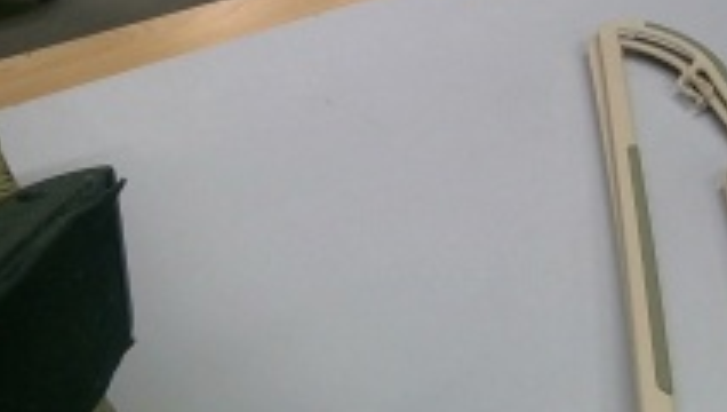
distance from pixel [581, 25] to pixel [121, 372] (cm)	37.1
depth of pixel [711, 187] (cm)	37.4
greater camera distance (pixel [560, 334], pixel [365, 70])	pixel [365, 70]
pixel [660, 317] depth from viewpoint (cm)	30.9
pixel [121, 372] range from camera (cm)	29.5
